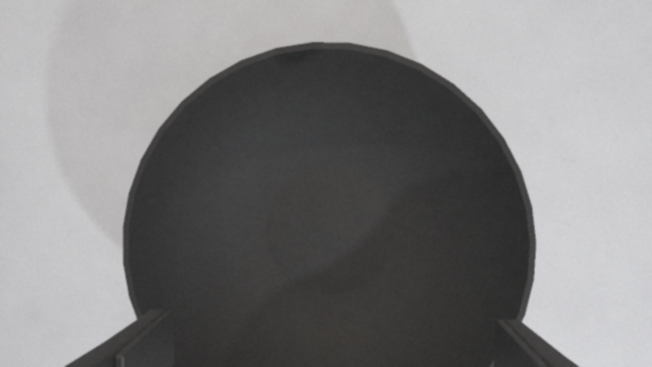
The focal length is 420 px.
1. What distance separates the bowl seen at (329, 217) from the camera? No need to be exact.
25 centimetres.
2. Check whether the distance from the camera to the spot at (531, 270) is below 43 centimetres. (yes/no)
Yes.
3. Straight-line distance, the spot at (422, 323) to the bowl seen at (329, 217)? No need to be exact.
8 centimetres.
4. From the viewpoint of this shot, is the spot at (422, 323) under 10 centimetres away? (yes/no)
No.
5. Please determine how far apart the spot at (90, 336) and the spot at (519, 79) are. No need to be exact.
31 centimetres.
